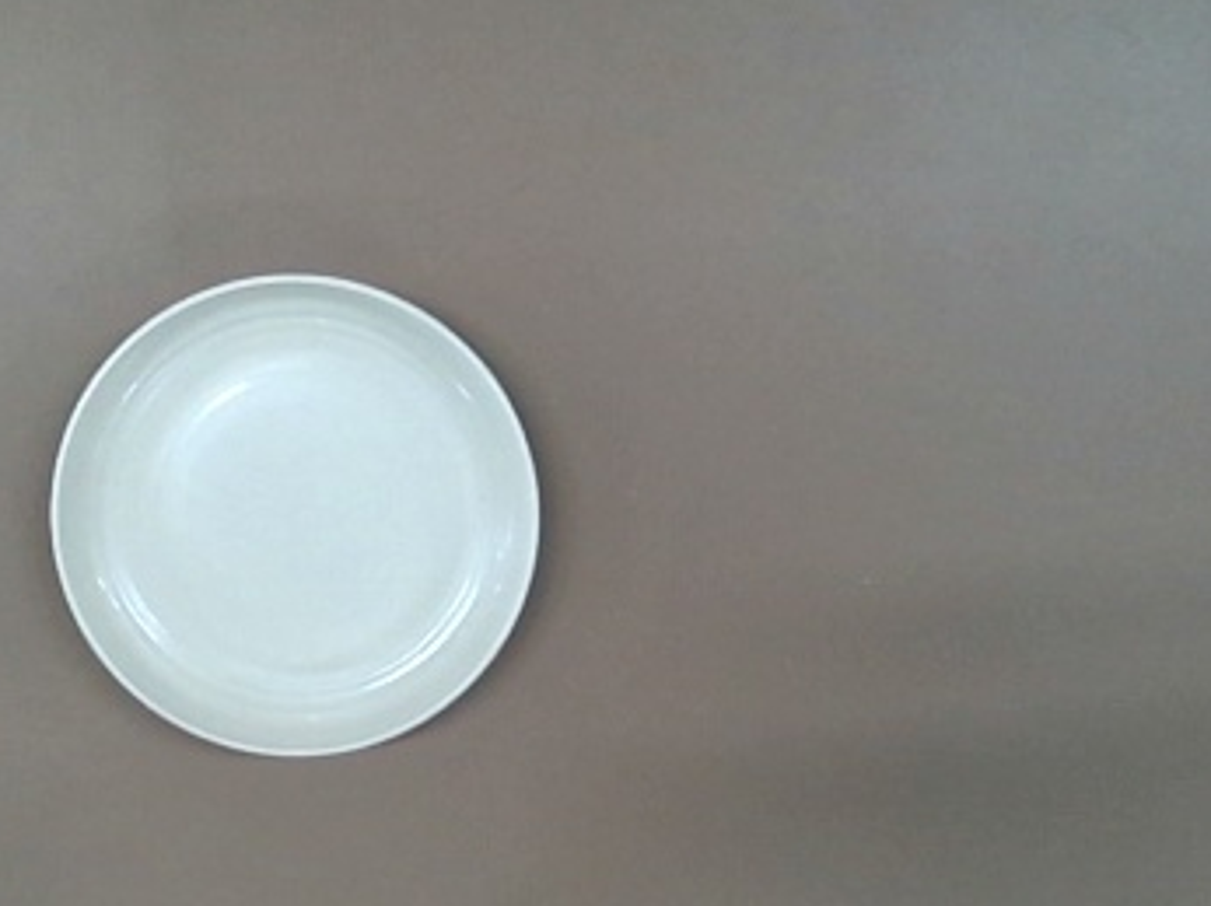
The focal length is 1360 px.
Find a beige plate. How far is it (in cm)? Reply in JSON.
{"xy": [292, 515], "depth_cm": 57.1}
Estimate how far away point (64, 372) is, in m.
0.57
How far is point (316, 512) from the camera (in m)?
0.57
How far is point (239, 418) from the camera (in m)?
0.57
